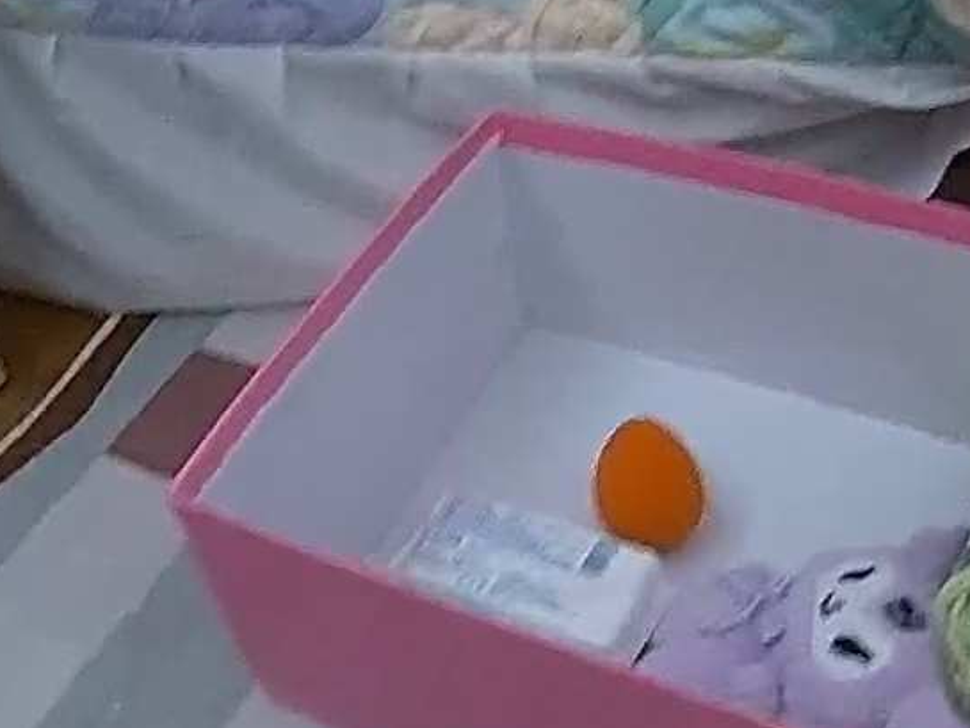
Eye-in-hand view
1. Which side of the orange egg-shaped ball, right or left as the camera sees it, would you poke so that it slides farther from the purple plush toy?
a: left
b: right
b
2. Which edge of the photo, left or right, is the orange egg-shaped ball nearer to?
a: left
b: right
b
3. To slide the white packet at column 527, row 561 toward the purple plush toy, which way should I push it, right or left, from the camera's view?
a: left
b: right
b
